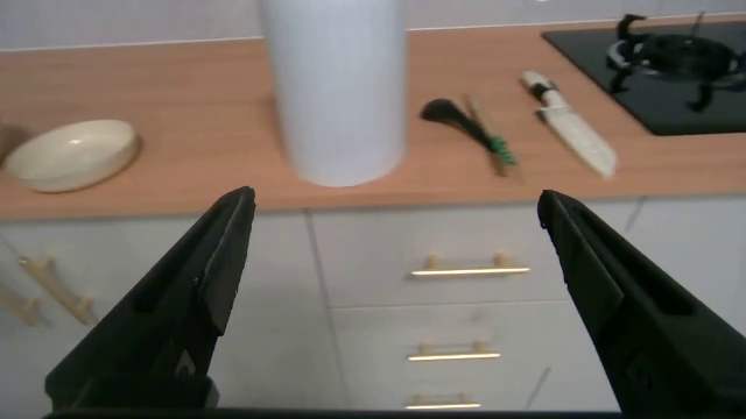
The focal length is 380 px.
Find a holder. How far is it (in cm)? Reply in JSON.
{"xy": [333, 87], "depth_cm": 33.8}
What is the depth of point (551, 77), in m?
0.607
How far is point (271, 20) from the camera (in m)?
0.313
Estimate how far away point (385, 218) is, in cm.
44.3
